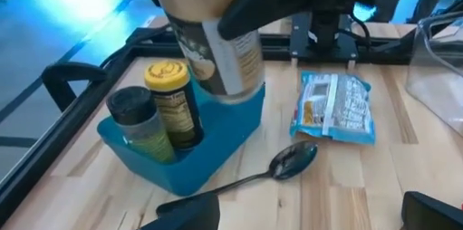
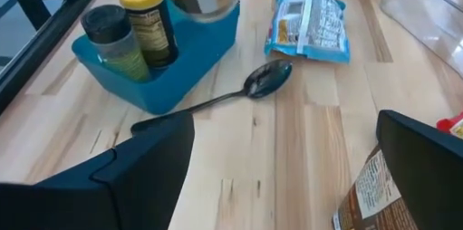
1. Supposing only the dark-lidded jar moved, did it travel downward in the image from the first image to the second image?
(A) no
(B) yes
(A) no
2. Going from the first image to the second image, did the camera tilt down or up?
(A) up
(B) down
(B) down
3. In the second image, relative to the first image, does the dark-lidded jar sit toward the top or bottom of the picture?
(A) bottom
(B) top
(B) top
